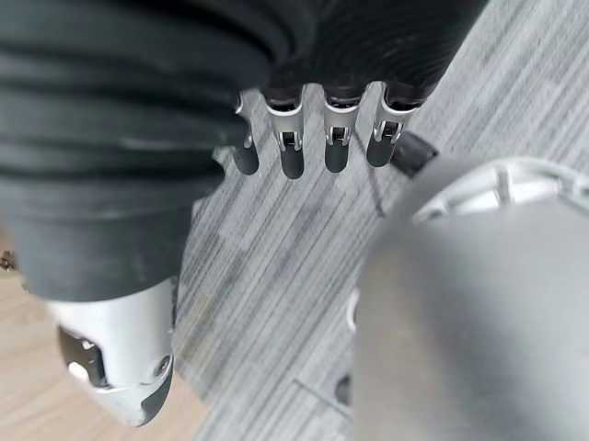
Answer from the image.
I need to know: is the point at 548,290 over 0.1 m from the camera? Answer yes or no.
yes
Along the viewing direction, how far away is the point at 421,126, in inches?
23 in
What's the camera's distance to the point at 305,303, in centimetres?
64 cm
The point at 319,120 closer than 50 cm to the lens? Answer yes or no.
no
